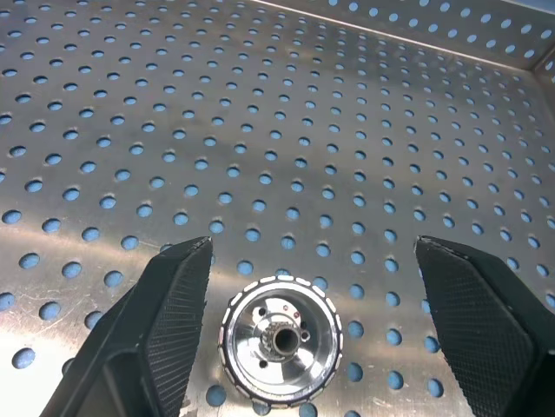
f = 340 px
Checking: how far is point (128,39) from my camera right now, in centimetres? It's about 21.8 centimetres away.
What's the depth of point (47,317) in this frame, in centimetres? The depth is 12.3 centimetres.
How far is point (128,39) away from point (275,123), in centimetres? Somewhere around 11.3 centimetres.
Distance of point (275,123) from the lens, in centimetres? 20.2 centimetres from the camera.
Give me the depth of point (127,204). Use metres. That's 0.154 metres.
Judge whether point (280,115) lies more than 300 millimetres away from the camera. No
